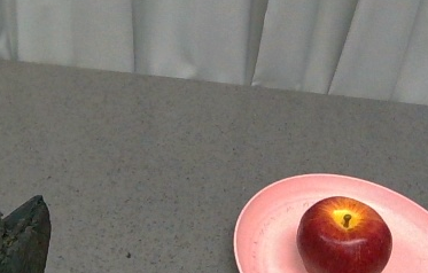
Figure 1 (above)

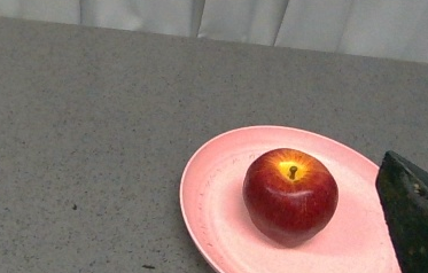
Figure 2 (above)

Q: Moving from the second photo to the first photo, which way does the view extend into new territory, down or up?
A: Up
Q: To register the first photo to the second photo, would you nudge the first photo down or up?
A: Up
